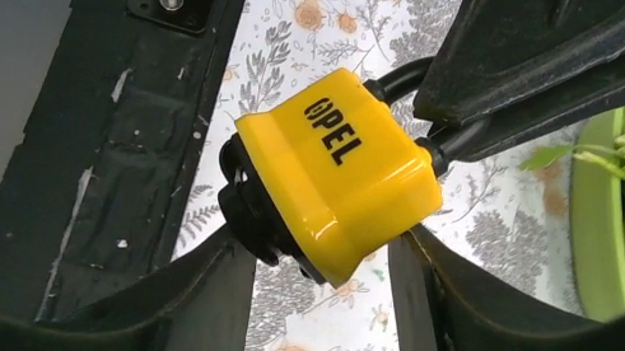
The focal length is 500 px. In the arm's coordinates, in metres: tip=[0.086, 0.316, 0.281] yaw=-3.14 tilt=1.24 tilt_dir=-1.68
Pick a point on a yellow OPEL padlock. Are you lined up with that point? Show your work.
Yellow OPEL padlock: pixel (329, 178)
Where the gripper would land if lowered straight down: (322, 219)
Offset right in the image: about -0.011 m
Offset up in the image: about -0.001 m
Image right, in the arm's axes = (cos(yaw), sin(yaw)) = (cos(-3.14), sin(-3.14)) = (-1.000, -0.002)
Image up, in the arm's axes = (-sin(yaw), cos(yaw)) = (0.002, -1.000)
Move = offset right * image right + offset up * image up = -0.011 * (-1.000, -0.002) + (-0.001) * (0.002, -1.000) = (0.011, 0.001) m
Goal = tip + move = (0.086, 0.316) + (0.011, 0.001) = (0.097, 0.317) m
Distance to move = sqrt(0.011^2 + 0.001^2) = 0.011 m
Lined up (within 0.02 m)? 0.011 < 0.02, so yes
